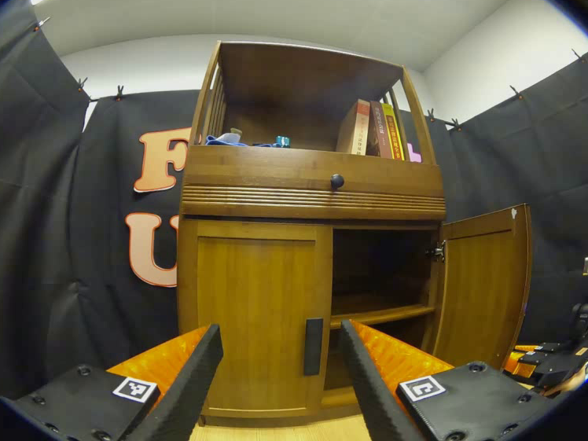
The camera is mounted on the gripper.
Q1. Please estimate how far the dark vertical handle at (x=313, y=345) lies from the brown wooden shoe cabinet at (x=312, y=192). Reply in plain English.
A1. I get 12.8 in.

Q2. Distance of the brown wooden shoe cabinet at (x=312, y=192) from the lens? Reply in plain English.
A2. It's about 18.2 in away.

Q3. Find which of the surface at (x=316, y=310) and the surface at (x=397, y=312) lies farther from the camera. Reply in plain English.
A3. That would be the surface at (x=397, y=312).

